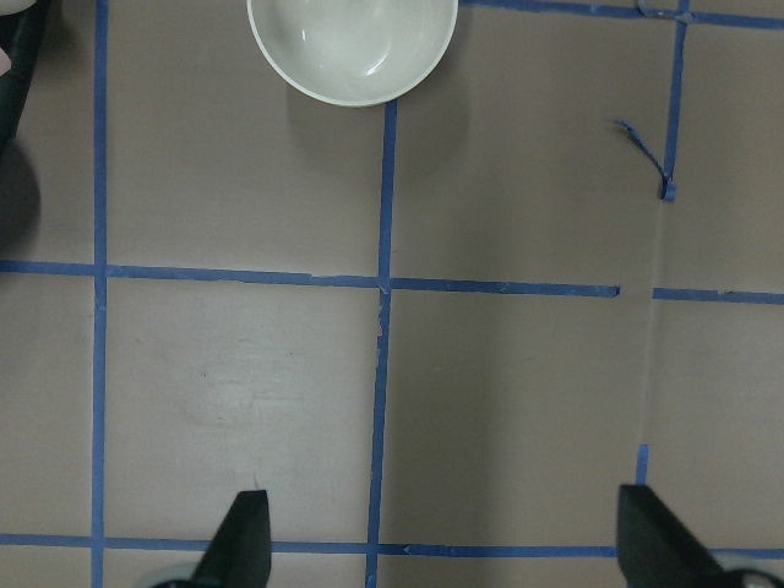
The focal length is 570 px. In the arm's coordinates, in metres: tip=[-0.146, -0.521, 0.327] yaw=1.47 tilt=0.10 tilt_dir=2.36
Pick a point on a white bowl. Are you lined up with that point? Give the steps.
White bowl: pixel (353, 49)
Where the gripper would land: (390, 347)
Gap right in the image ≈ -0.026 m
Gap up in the image ≈ 0.249 m
Image right, in the arm's axes = (cos(yaw), sin(yaw)) = (cos(1.47), sin(1.47)) = (0.101, 0.995)
Image up, in the arm's axes = (-sin(yaw), cos(yaw)) = (-0.995, 0.101)
Move = gap right × image right + gap up × image up = -0.026 × (0.101, 0.995) + 0.249 × (-0.995, 0.101) = (-0.250, -0.001) m
New position = tip + move = (-0.146, -0.521) + (-0.250, -0.001) = (-0.396, -0.522) m
Distance to move = √((-0.250)² + (-0.001)²) = 0.250 m
Lined up (within 0.02 m)? 0.250 ≥ 0.02, so no
